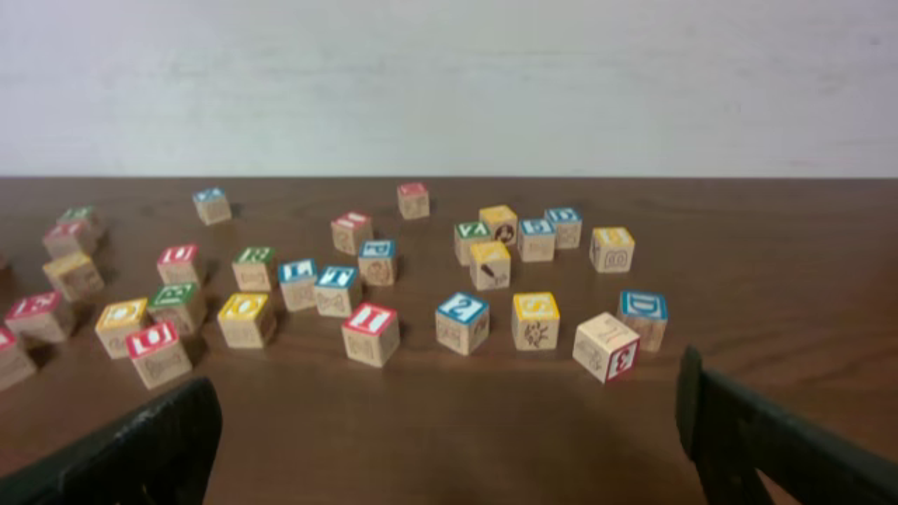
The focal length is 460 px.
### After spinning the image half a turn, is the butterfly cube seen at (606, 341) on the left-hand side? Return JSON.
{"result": "yes"}

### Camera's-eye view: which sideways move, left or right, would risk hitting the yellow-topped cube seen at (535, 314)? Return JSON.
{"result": "right"}

